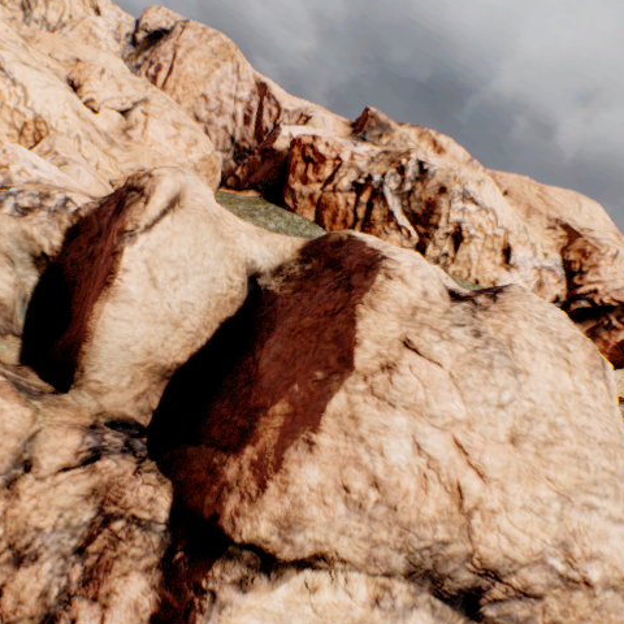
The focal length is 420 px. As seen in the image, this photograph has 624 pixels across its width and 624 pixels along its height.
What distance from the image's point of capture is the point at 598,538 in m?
2.64

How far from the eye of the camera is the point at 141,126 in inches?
2113

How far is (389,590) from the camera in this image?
241 centimetres

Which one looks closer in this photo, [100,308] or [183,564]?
[183,564]

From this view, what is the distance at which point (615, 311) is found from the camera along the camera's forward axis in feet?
203

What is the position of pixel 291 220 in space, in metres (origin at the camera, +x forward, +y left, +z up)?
(58.30, 2.93, 12.65)

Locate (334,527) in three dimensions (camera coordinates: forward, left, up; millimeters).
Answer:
(2441, -132, -1284)

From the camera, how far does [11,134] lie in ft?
117

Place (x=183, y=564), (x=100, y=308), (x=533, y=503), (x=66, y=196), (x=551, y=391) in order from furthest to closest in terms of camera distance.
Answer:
1. (x=66, y=196)
2. (x=100, y=308)
3. (x=551, y=391)
4. (x=533, y=503)
5. (x=183, y=564)

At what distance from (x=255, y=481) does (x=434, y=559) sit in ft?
3.89

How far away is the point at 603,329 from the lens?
62.2 metres

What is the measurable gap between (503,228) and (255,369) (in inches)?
2431

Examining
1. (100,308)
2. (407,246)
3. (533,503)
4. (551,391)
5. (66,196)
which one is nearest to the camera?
(533,503)

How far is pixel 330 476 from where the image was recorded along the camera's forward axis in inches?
101

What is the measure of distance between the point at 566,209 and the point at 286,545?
263 ft

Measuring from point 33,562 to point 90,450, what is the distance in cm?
89

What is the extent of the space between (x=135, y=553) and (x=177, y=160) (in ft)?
190

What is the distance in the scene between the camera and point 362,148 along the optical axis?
61.3 meters

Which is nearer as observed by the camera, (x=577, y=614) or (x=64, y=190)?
(x=577, y=614)

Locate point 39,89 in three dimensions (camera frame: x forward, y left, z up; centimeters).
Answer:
(3716, 2485, 2027)

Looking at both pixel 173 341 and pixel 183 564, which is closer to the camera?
pixel 183 564

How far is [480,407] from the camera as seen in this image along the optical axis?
2.89 metres

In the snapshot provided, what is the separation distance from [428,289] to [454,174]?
58783mm
